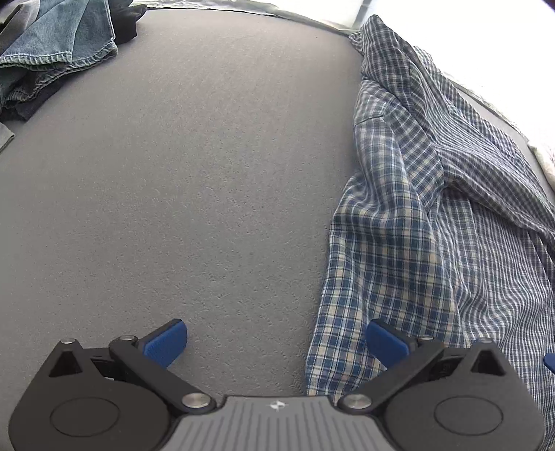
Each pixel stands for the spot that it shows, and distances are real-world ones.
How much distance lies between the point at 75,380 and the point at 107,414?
20 millimetres

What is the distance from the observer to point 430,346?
3.20 inches

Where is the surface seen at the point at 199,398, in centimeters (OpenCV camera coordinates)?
(-2.0, 4.3, 5.7)

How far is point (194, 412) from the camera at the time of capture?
0.052m

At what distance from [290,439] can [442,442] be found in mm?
33

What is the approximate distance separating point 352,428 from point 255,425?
0.022 meters

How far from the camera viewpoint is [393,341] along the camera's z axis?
10.4cm

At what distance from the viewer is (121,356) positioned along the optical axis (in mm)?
72

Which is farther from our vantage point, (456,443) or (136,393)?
(136,393)

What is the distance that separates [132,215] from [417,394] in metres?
0.217

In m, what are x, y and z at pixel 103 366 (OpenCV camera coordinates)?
(-0.064, 0.049, 0.074)

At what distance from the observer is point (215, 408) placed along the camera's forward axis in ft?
0.182

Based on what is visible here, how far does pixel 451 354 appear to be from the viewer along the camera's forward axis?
77 mm

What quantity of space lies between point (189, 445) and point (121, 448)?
0.015m

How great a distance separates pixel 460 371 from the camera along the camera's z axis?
0.060 metres

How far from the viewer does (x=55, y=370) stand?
59 millimetres

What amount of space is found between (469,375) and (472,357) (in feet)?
0.042

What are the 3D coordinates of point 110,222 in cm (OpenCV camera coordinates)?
(-13.5, -0.6, 19.2)

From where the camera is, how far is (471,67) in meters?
0.442
